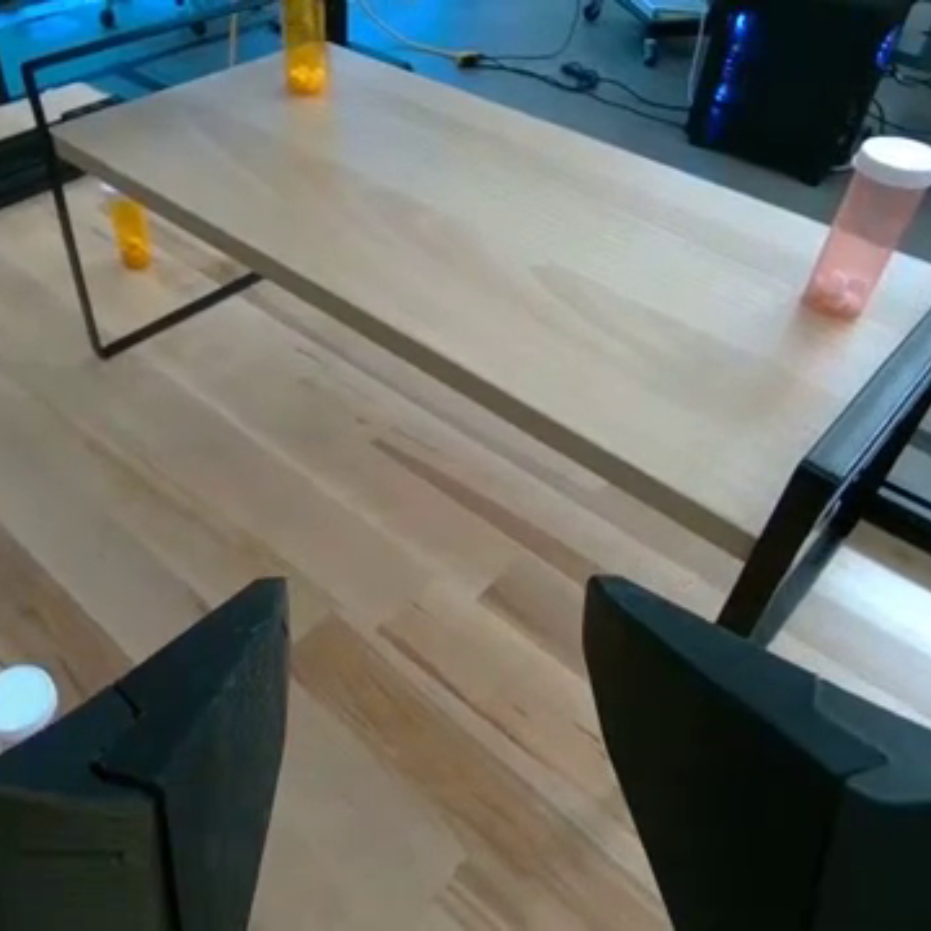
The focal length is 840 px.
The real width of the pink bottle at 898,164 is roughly 2.3 centimeters.
